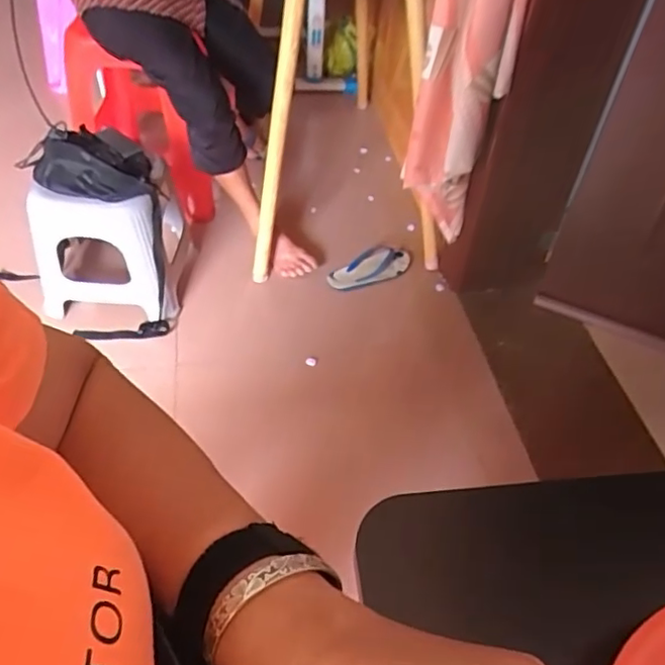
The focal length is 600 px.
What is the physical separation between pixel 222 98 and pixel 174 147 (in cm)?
40.1

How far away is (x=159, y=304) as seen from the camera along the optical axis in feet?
4.508

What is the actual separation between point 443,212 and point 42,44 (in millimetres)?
1570

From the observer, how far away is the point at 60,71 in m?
2.080

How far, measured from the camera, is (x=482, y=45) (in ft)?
3.628

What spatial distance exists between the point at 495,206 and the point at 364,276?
370mm

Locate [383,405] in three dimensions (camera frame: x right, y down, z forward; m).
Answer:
(0.122, 0.175, 1.427)

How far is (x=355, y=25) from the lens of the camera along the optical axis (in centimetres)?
232.1

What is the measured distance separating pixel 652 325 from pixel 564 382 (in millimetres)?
284

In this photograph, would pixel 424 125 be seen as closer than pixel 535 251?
Yes

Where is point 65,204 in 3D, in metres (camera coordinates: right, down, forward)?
(-0.550, -0.263, 1.232)

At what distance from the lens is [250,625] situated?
0.202 m

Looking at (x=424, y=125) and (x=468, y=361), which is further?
(x=468, y=361)

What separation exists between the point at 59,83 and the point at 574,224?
5.922 ft

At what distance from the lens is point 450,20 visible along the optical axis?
46.32 inches

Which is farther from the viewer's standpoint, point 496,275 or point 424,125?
point 496,275

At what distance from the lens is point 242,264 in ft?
5.220

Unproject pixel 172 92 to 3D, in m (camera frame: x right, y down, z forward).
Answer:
(-0.349, -0.523, 1.303)

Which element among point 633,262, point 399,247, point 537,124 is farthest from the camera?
point 399,247

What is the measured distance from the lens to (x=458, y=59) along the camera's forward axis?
1.141m

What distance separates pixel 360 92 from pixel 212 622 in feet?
7.241

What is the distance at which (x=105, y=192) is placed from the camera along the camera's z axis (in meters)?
1.217

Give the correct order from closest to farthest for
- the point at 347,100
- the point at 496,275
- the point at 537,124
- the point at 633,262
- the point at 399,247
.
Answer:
the point at 537,124, the point at 633,262, the point at 496,275, the point at 399,247, the point at 347,100
